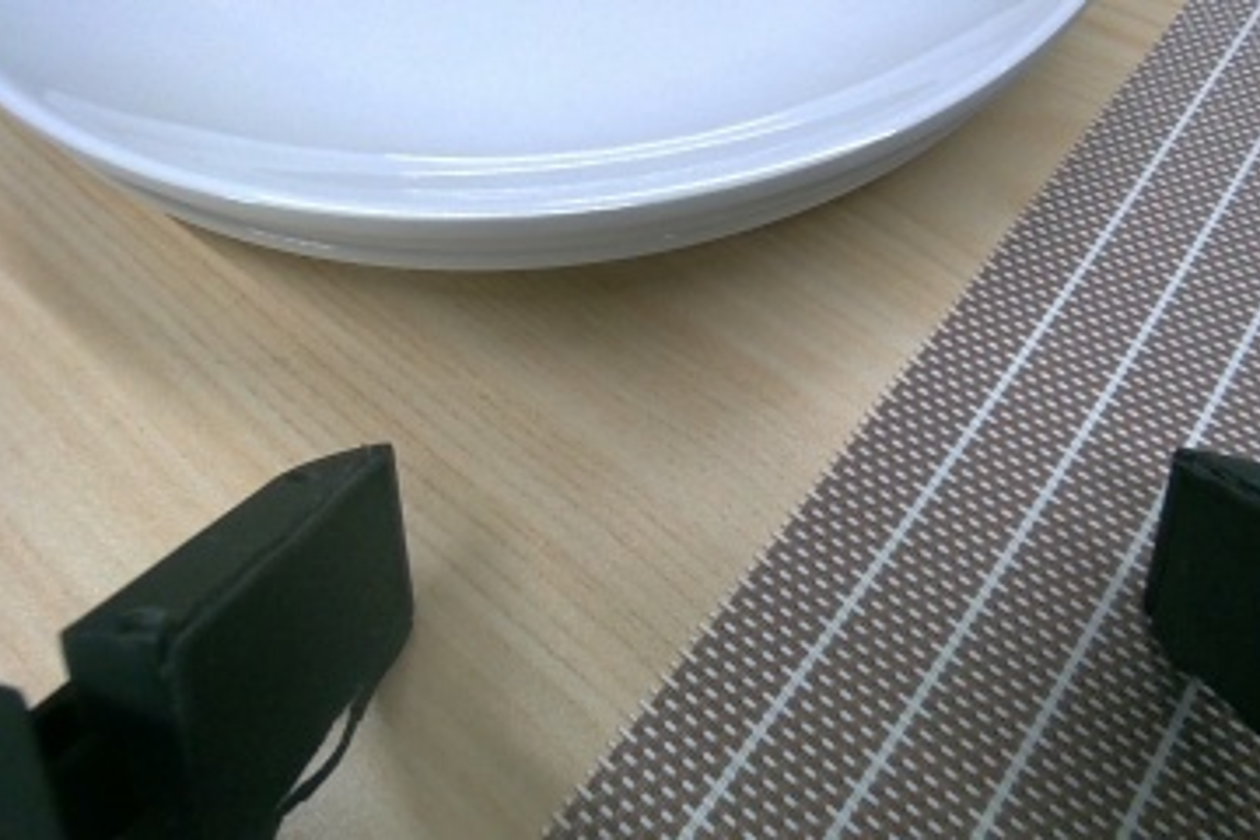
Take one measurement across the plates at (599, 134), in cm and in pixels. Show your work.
Physical span ≈ 11.6 cm
Edge pixels: (43, 134), (943, 134)
Apparent span = 943 − 43 = 900 px
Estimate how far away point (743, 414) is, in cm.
11.0
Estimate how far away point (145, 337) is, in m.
0.117
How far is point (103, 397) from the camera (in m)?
0.113
